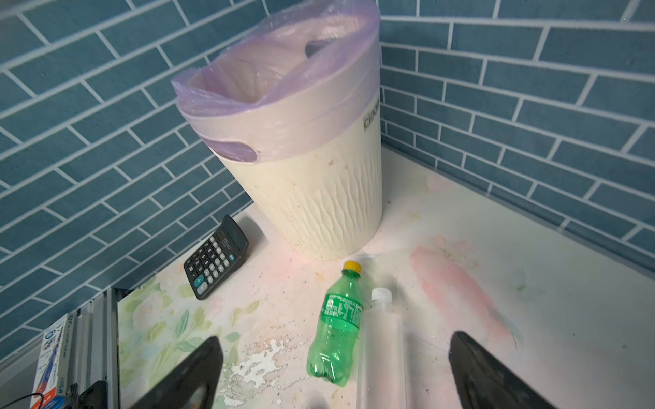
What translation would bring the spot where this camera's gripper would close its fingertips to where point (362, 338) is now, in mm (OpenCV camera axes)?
(44, 122, 247)

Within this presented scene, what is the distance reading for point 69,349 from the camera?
1.503ft

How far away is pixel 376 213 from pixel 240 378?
338mm

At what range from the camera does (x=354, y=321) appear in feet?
1.073

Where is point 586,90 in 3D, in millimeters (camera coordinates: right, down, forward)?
(306, -141, 279)

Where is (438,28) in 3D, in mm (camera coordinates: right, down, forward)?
(169, -279, 370)

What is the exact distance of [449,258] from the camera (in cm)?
39.6

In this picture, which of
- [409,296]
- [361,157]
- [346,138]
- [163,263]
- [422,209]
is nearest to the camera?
[346,138]

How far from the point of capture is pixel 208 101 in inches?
9.44

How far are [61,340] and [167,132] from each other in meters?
0.449

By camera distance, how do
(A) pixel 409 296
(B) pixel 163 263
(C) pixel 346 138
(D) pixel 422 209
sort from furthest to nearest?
(B) pixel 163 263
(D) pixel 422 209
(A) pixel 409 296
(C) pixel 346 138

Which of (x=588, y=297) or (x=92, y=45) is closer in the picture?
(x=588, y=297)

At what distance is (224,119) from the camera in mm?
224

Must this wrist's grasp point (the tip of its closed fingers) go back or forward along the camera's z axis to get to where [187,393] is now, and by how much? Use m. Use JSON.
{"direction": "back", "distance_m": 0.023}

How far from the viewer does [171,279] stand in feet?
1.706

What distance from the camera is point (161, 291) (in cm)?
50.5

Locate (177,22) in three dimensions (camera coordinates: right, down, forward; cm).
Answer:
(-27.7, -31.8, 40.8)

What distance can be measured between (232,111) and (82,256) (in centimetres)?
53.7

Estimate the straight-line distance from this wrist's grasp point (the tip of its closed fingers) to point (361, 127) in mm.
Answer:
237

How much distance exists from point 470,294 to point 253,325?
36.4 cm

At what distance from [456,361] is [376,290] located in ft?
0.893

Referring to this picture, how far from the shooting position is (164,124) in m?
0.466

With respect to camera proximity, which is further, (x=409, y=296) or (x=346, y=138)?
(x=409, y=296)

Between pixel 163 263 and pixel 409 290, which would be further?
pixel 163 263

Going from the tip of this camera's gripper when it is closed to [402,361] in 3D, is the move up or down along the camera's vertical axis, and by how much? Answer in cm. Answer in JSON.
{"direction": "down", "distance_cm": 14.3}

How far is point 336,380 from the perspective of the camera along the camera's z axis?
29.3cm

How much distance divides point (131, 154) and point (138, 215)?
0.430 feet
